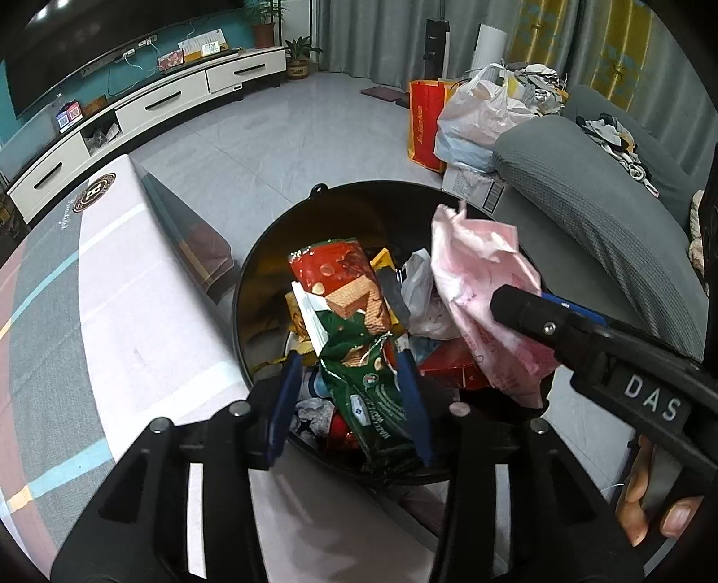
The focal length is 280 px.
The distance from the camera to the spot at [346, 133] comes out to 115.0 cm.
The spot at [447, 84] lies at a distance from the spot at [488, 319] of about 113.1 cm.
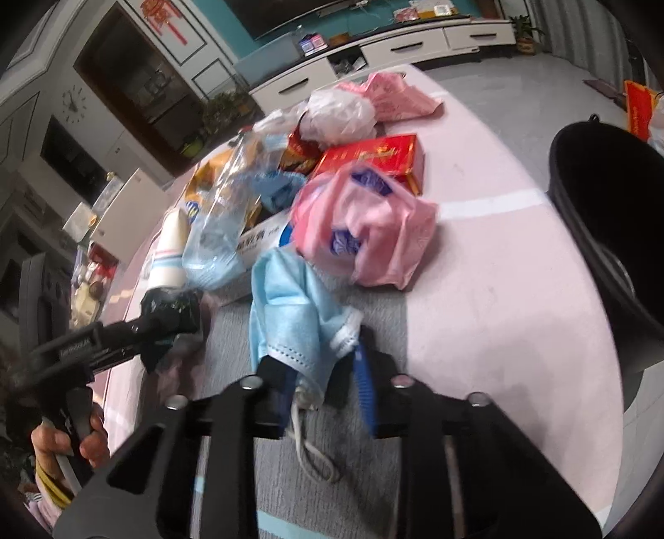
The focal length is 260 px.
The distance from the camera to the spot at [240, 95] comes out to 157.2 cm.
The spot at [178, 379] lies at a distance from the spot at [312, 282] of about 18.1 cm.
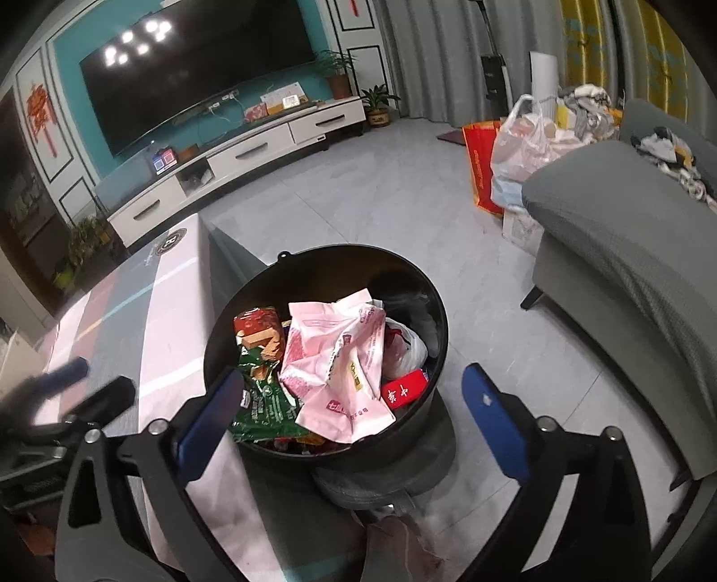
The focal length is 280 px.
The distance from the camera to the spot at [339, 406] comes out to 19.7 cm.
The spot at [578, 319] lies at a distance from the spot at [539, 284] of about 13.7 cm.
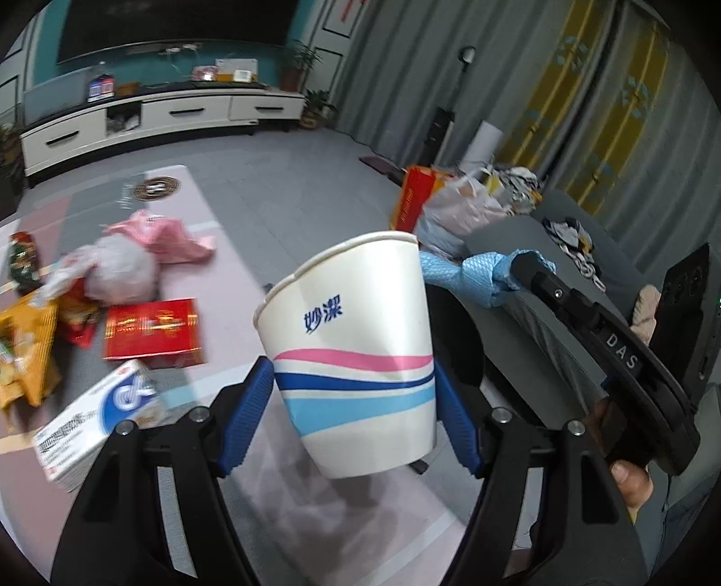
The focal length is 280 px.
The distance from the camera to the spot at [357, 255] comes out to 10.4 cm.
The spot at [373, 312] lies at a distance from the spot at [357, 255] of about 2.2 cm.
